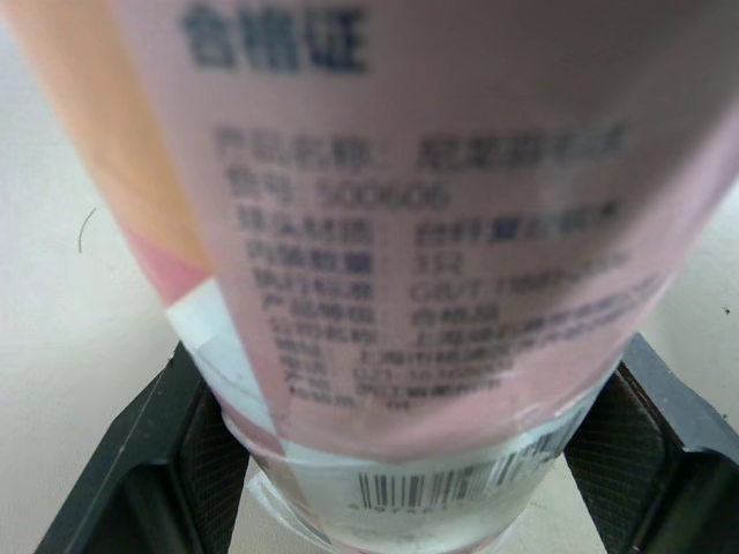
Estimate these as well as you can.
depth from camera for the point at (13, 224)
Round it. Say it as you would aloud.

thirteen centimetres

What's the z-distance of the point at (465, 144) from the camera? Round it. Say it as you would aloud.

four centimetres

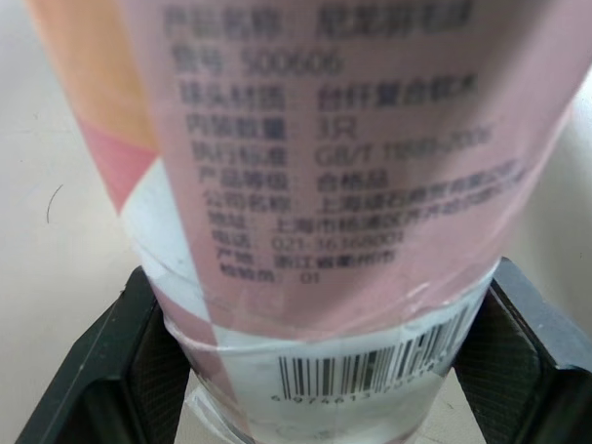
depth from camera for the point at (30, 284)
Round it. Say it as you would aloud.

twelve centimetres

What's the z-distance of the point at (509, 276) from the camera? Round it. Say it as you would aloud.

seven centimetres

